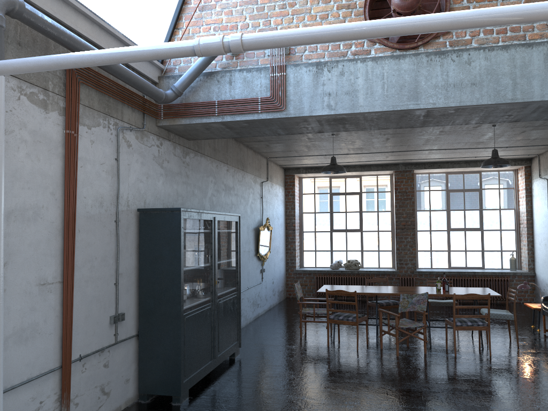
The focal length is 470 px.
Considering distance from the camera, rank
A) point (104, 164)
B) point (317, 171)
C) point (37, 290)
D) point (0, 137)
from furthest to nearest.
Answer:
1. point (317, 171)
2. point (104, 164)
3. point (37, 290)
4. point (0, 137)

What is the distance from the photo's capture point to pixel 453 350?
310 inches

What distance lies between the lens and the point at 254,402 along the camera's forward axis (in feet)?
18.3

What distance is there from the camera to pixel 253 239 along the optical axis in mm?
10884

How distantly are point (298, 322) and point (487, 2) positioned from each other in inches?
282

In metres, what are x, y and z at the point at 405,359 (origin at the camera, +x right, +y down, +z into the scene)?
(2.04, 2.38, 7.35)

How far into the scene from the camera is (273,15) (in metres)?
6.13

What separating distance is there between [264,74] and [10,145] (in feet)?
10.4

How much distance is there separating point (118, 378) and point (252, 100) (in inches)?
144

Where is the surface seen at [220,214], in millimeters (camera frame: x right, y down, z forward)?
(-786, 129, 6934)

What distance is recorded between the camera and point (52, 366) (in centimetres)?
428

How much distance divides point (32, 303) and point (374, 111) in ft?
13.6

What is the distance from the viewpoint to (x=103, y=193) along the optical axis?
5.11m

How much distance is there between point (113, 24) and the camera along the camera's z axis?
5348 mm

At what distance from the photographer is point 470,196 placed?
13.9m

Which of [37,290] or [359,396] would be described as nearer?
[37,290]

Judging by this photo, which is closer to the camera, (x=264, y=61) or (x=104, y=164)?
(x=104, y=164)

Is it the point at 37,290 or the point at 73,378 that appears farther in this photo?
the point at 73,378

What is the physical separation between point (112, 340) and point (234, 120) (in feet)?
9.84

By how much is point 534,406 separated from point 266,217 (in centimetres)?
769

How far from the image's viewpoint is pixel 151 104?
6.20 m

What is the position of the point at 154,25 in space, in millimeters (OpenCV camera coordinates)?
(-1522, -2302, 6066)

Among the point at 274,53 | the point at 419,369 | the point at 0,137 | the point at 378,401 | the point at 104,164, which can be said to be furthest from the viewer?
the point at 419,369
